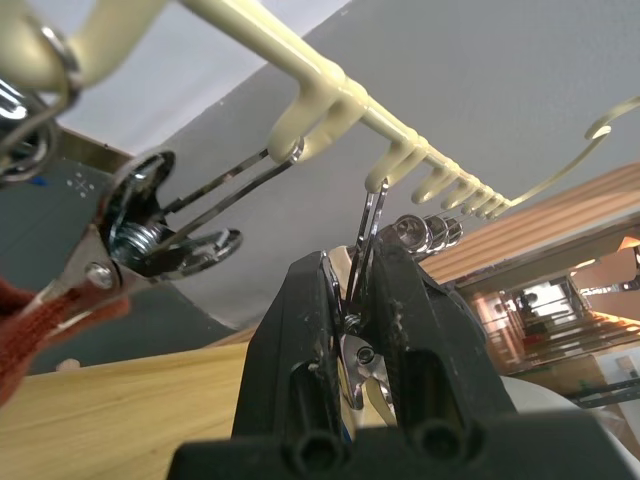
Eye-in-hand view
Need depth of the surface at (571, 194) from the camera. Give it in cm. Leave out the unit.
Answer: 42
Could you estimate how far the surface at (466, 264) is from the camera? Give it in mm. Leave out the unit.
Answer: 444
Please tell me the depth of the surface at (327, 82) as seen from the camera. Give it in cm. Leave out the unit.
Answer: 8
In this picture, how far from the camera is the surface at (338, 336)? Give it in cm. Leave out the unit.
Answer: 9
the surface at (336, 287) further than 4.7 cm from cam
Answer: Yes
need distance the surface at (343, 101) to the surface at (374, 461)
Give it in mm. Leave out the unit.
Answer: 68
